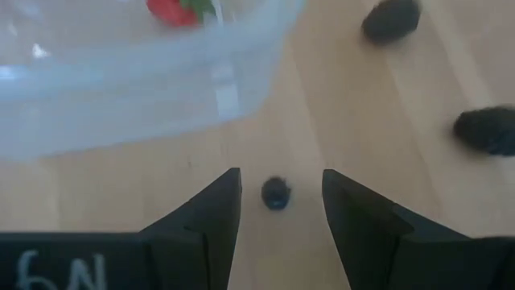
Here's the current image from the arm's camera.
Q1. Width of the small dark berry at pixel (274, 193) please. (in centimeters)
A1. Close to 1.4 cm.

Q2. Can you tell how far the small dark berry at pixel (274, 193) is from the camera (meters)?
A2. It's about 0.122 m away.

